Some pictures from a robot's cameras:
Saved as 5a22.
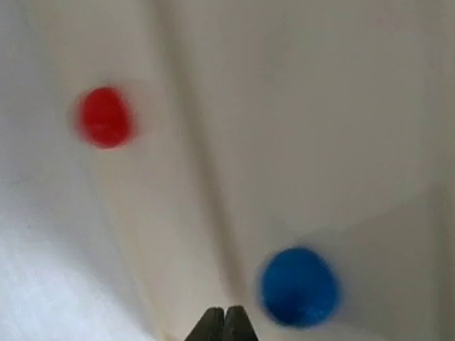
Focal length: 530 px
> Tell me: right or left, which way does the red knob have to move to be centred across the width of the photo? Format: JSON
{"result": "right"}
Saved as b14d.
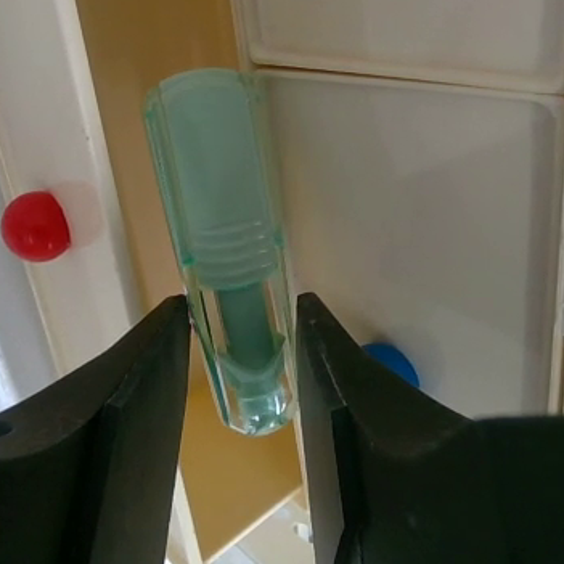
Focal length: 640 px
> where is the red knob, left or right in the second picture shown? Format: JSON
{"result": "left"}
